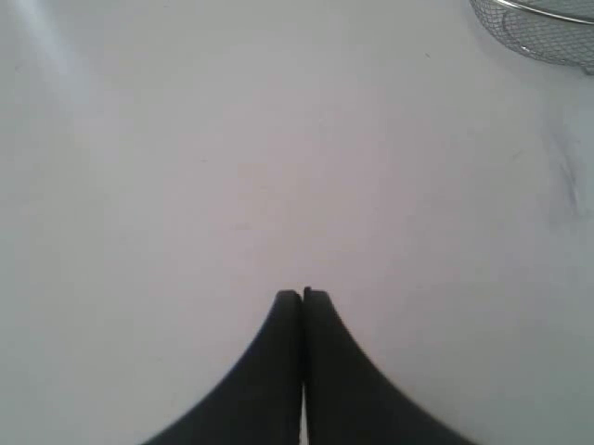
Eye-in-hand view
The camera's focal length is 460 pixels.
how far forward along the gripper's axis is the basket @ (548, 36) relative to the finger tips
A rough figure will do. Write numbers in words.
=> twenty-three centimetres
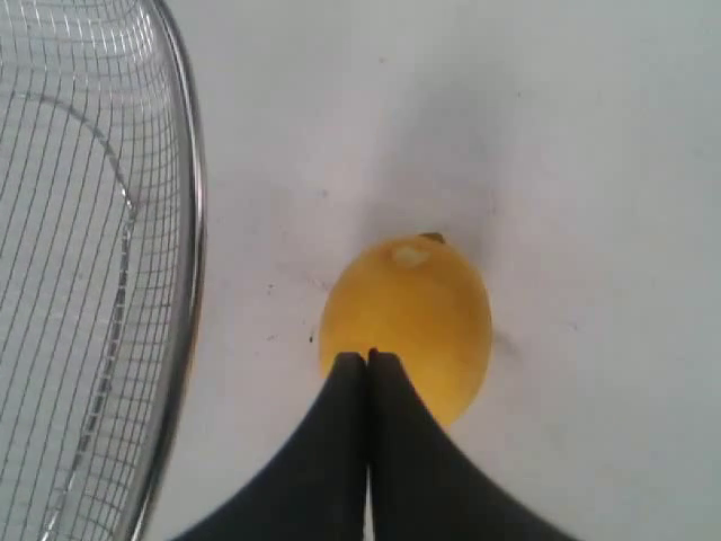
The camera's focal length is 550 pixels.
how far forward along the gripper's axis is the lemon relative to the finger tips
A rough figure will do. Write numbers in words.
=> four centimetres
